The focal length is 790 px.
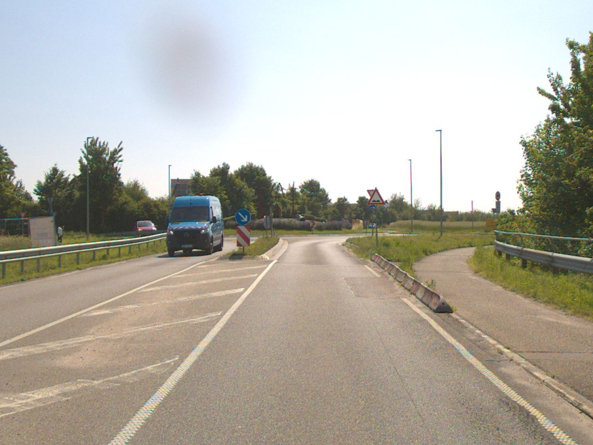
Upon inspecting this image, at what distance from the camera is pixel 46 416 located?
6.18m

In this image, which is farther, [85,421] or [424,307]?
[424,307]

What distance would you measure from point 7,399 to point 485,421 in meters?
3.98

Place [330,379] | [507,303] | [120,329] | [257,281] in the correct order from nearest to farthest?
[330,379], [120,329], [507,303], [257,281]

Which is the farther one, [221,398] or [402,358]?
[402,358]

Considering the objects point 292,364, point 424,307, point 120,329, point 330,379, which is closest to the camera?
point 330,379

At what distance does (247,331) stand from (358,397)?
4084mm

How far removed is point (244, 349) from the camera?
9394mm

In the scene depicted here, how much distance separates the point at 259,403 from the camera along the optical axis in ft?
21.8

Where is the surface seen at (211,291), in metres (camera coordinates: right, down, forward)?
(-1.75, 1.37, 16.50)

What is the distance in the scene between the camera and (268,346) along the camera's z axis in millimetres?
9537

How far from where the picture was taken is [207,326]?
11277 mm

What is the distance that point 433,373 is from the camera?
7.91 metres

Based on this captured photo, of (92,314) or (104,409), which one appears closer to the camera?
(104,409)

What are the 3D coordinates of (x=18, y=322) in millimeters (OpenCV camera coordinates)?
(-4149, 1421, 12022)

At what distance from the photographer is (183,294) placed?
16.1 m

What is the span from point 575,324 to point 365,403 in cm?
603

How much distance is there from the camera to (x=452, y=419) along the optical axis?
6177 millimetres

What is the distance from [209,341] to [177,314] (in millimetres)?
2944

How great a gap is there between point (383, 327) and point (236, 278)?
9169 mm

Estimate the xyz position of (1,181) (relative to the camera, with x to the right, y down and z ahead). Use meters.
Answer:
(-23.40, -3.14, 63.81)

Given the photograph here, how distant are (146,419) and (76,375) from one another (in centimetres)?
198

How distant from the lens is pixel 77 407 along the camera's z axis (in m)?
6.49
